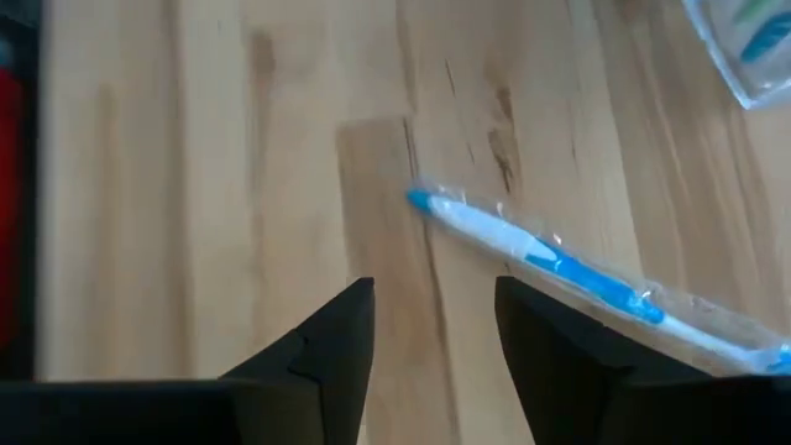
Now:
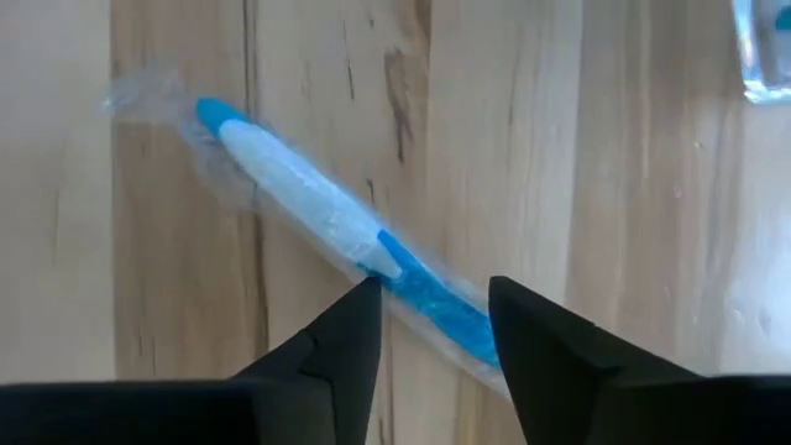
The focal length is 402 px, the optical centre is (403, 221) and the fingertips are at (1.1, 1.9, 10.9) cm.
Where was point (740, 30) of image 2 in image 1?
[718, 66]
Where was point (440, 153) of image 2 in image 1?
[532, 182]
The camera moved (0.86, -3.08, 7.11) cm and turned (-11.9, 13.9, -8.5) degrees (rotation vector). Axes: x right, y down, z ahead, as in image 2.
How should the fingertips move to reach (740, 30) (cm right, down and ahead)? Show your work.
Same point in image 1: (718, 66)
Lens distortion: small
Without the rotation = (718, 66) rotated by (11.9, -13.9, 8.5) degrees = (625, 34)
Disparity in x = 625 - 740 = -115 px
Pixels from centre = 625 - 403 = 222 px
Depth = (focal length * move right - pixels from centre * move ahead) / disparity = (402 * 0.86 - 222 * 7.11) / (-115) = (345.72 - 1578.42) / (-115) = -1232.7 / (-115) = 10.7 cm
Right of the camera ≈ 9.1 cm
Down from the camera ≈ -5.2 cm
From the fingertips = (right, down, depth) - fingertips = (9.1, -5.2, 10.7) - (1.1, 1.9, 10.9) = (8.0, -7.1, -0.2) cm
Between the fingers? no
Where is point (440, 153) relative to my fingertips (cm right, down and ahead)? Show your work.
Same point in image 1: (532, 182)
Lens distortion: small
Without the rotation = (532, 182) rotated by (11.9, -13.9, 8.5) degrees = (444, 111)
Disparity in y = 111 - 153 = -42 px
Pixels from centre = 111 - 221 = -110 px
Depth = (focal length * move down - pixels from centre * move ahead) / disparity = (402 * (-3.08) - (-110) * 7.11) / (-42) = (-1238.16 - (-782.1)) / (-42) = -456.06 / (-42) = 10.9 cm
Right of the camera = (x - centre x) * depth / focal length = (440 - 403) * 10.9 / 402 = 1.0 cm
Down from the camera = (y - centre y) * depth / focal length = (153 - 221) * 10.9 / 402 = -1.8 cm
From the fingertips = (right, down, depth) - fingertips = (1.0, -1.8, 10.9) - (1.1, 1.9, 10.9) = (-0.1, -3.7, 0.0) cm
Between the fingers? no
